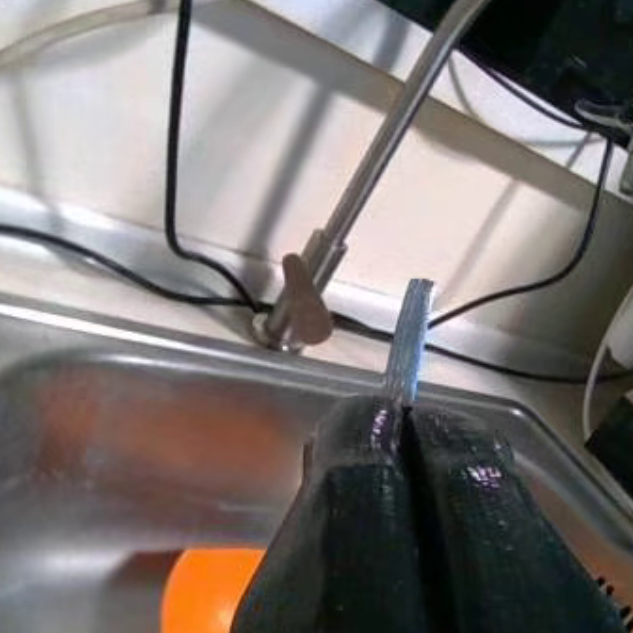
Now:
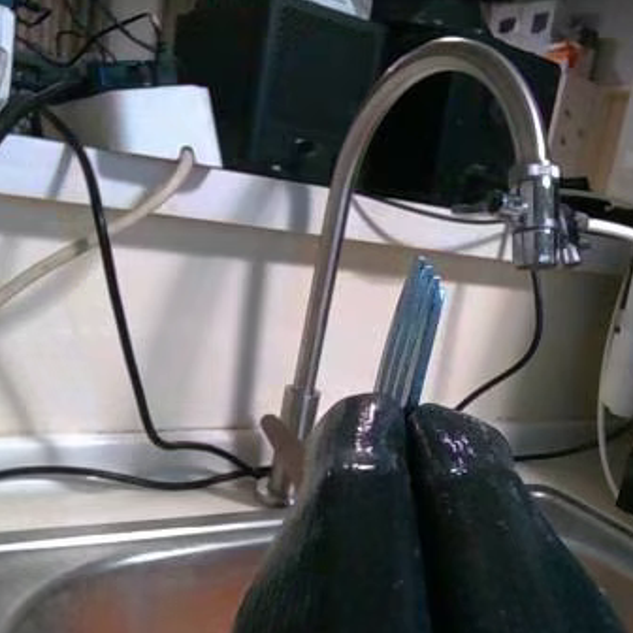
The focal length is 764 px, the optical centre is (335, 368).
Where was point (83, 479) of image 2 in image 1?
[81, 259]
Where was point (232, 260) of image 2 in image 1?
[301, 77]
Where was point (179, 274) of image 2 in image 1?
[243, 72]
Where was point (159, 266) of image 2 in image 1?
[224, 57]
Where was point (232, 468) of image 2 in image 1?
[234, 294]
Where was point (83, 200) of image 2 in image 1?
out of view
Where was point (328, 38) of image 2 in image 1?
out of view
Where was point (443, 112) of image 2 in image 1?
out of view
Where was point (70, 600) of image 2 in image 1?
[47, 379]
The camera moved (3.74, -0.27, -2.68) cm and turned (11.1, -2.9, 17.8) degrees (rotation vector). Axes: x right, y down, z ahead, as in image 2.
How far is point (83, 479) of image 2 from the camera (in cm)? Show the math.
Same point in image 1: (81, 259)
Lens distortion: small
Without the rotation = (81, 259) rotated by (-11.1, 2.9, -17.8) degrees = (125, 482)
Shift in x = 125 - 83 = 42 px
Pixels from centre = 125 - 335 = -210 px
Depth = (focal length × move right - pixels from centre × move ahead) / shift = (764 × 3.74 - (-210) × (-2.68)) / 42 = (2857.36 - 562.8) / 42 = 2294.56 / 42 = 54.6 cm
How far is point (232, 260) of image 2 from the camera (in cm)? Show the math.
Same point in image 1: (301, 77)
Lens distortion: small
Without the rotation = (301, 77) rotated by (-11.1, 2.9, -17.8) degrees = (279, 252)
Shift in x = 279 - 232 = 47 px
Pixels from centre = 279 - 335 = -56 px
Depth = (focal length × move right - pixels from centre × move ahead) / shift = (764 × 3.74 - (-56) × (-2.68)) / 47 = (2857.36 - 150.08) / 47 = 2707.28 / 47 = 57.6 cm
